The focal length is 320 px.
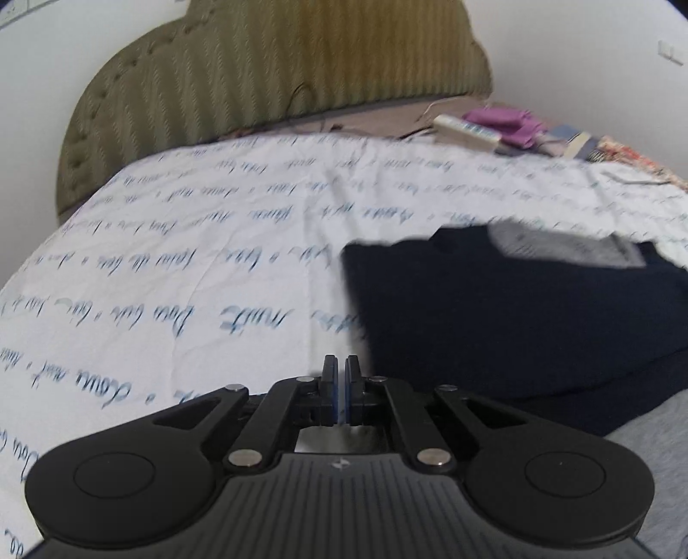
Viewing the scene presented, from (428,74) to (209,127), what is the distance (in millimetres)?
953

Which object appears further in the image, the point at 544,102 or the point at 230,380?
the point at 544,102

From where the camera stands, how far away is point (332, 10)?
0.663m

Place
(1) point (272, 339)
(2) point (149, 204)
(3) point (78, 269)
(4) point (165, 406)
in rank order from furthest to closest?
(2) point (149, 204) > (3) point (78, 269) > (1) point (272, 339) > (4) point (165, 406)

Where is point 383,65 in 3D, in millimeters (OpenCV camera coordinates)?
(152, -747, 902)

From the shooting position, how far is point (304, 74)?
0.732 meters

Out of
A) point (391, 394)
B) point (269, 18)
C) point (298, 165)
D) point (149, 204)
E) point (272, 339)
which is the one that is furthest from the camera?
point (269, 18)

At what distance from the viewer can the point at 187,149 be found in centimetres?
43.8

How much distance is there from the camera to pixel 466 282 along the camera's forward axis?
0.689 feet

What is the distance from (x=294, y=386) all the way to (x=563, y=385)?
14.6cm

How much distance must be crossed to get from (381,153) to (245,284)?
27.7 cm

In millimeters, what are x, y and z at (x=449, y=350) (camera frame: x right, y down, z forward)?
(61, 35, 168)

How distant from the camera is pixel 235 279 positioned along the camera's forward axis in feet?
0.731

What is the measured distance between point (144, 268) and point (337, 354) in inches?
7.17

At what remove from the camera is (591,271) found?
217mm

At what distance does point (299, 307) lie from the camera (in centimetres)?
20.2

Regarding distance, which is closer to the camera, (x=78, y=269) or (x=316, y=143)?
(x=78, y=269)

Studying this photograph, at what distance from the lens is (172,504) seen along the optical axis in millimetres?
43

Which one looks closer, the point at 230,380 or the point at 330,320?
the point at 230,380

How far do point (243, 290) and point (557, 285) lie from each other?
231 millimetres

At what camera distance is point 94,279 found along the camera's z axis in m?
0.226

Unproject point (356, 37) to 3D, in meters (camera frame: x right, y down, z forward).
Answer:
(0.055, -0.755, 0.767)

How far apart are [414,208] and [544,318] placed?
162 millimetres
